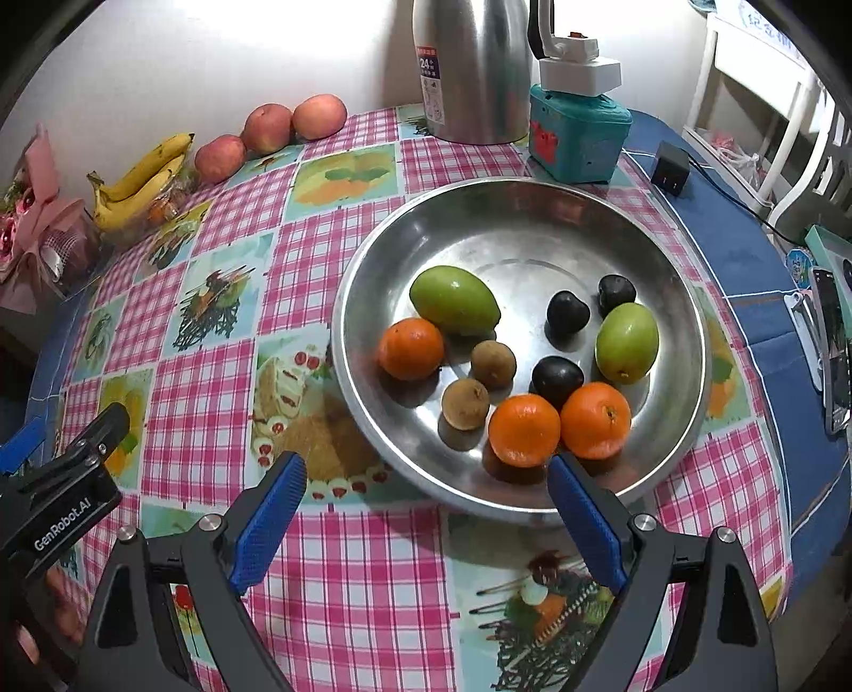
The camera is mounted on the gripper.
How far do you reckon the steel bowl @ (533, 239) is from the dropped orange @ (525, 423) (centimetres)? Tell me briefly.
The straight-line distance between the steel bowl @ (533, 239) and the dropped orange @ (525, 423) is 15.4 cm.

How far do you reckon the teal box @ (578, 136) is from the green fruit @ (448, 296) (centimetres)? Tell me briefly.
The straight-line distance between the teal box @ (578, 136) and the green fruit @ (448, 296) is 19.8 cm.

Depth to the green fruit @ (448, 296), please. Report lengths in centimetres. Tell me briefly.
In camera coordinates, the green fruit @ (448, 296) has a depth of 17.7 cm.

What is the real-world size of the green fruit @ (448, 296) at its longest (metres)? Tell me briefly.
Taking its longest dimension, the green fruit @ (448, 296) measures about 0.053 m.

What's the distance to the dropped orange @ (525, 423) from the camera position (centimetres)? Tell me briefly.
Along the camera's viewing axis, the dropped orange @ (525, 423) is 14.7 cm out.

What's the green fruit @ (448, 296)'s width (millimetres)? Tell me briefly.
From the image, the width of the green fruit @ (448, 296) is estimated at 36 mm.

